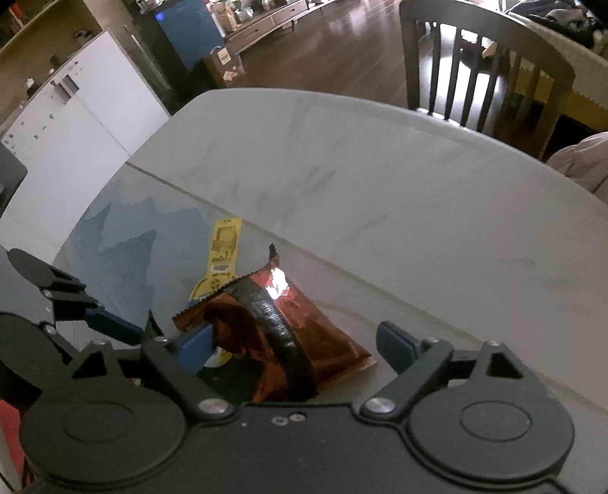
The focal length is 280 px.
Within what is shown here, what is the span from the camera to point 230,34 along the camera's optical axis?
5.222 ft

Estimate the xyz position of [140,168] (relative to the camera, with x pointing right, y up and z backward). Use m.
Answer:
(-0.244, 0.136, -0.363)

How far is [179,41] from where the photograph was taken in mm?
1311

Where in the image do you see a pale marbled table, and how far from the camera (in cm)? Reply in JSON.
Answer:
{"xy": [380, 171], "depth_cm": 23.6}

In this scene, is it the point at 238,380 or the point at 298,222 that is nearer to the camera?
the point at 238,380

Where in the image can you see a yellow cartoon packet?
[224,247]

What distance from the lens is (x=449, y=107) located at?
2.117ft

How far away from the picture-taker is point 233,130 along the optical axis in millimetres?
322

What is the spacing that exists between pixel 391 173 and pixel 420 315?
125 mm

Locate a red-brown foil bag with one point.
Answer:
[289,331]

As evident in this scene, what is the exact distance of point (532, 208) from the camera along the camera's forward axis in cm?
17.9

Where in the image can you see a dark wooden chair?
(486,76)

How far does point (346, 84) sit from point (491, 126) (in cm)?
90.4

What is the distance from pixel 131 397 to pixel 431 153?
0.269m

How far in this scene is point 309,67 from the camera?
1685 mm

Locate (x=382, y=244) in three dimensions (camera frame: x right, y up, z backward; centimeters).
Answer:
(6.2, 1.1, -20.9)

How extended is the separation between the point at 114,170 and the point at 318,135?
176.5cm

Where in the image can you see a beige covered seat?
[585, 163]

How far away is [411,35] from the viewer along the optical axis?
0.497 m

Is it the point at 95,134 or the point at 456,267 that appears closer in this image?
the point at 456,267

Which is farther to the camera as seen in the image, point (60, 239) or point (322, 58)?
point (322, 58)

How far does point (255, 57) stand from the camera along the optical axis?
6.298 feet
